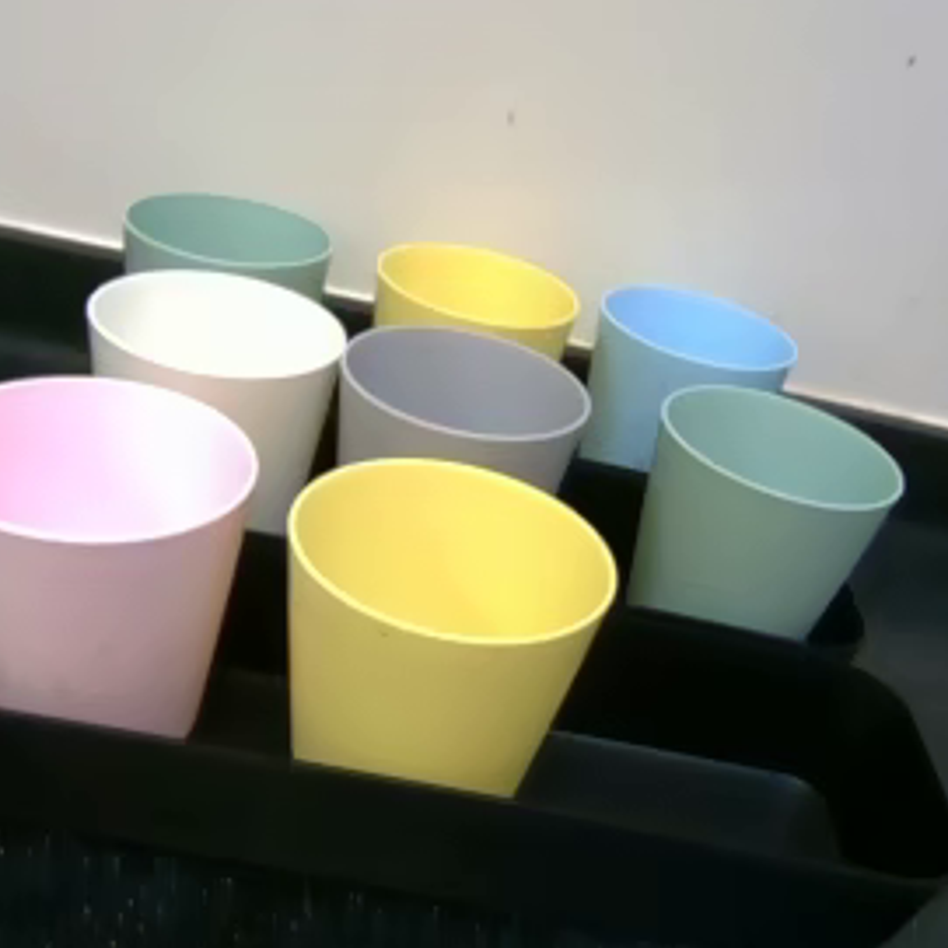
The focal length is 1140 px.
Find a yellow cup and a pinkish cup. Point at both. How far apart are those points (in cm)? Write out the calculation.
Yellow cup: at (446, 561), depth ≈ 29.3 cm
Pinkish cup: at (82, 470), depth ≈ 28.1 cm
Gap in the image plane ≈ 9.3 cm
Depth gap = 29.3 - 28.1 = 1.2 cm
Distance = √(gap in the image plane² + depth gap²) = √(9.3² + 1.2²) = 9.4 cm
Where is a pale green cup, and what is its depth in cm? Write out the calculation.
Pixel: (750, 536)
Edge pixels: (650, 488), (876, 534)
Size in pixels = √((876 - 650)² + (534 - 488)²) = 231 px
Physical size ≈ 6.7 cm
Distance from the camera = focal length · physical size / size in pixels = 1140 · 6.7 / 231 = 33.1 cm
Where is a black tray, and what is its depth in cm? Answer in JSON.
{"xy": [757, 806], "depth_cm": 34.0}
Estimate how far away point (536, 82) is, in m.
0.434
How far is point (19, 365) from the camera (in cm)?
47.4
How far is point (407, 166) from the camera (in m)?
0.453
